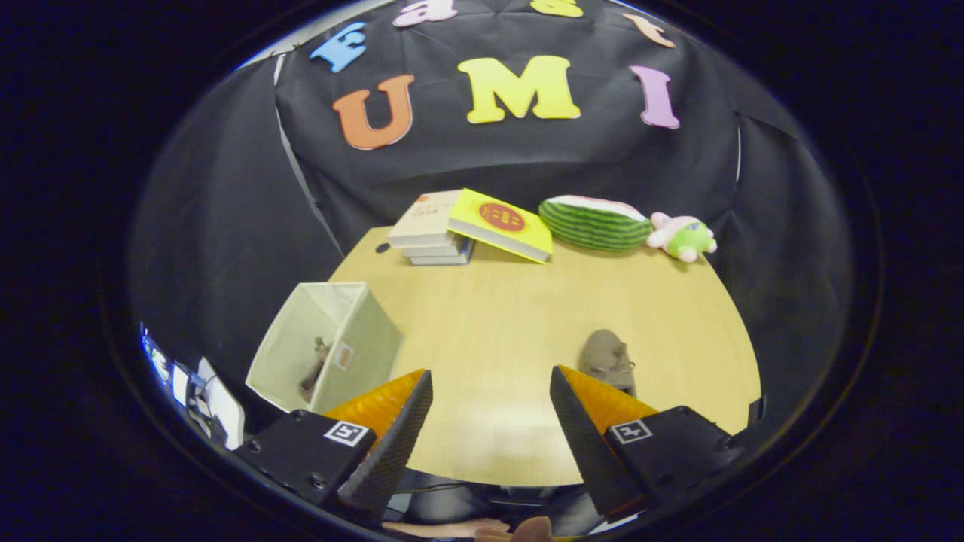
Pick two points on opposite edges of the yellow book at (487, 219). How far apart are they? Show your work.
Real size ≈ 26.7 cm
Endpoints: (452, 207), (551, 243)
Size in pixels = √((551 - 452)² + (243 - 207)²) = 105 px
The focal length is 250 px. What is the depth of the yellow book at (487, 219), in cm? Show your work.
Depth = focal length × real size / size in pixels = 250 × 26.7 / 105 = 63.6 cm
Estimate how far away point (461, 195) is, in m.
0.635
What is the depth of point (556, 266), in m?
0.590
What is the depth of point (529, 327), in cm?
46.8
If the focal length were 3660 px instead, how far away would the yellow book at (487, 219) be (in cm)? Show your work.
Depth = focal length × real size / size in pixels = 3660 × 26.7 / 105 = 930.7 cm
